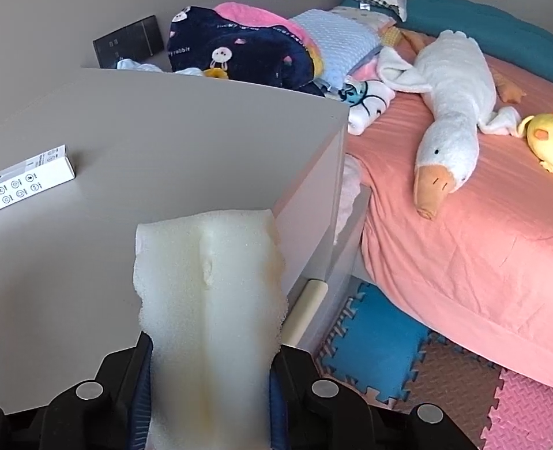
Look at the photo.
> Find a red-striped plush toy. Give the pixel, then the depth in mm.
I can't see the red-striped plush toy here.
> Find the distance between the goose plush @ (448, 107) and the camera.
771 mm.
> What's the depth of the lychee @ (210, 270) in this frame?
I can't tell, because I don't see any lychee.
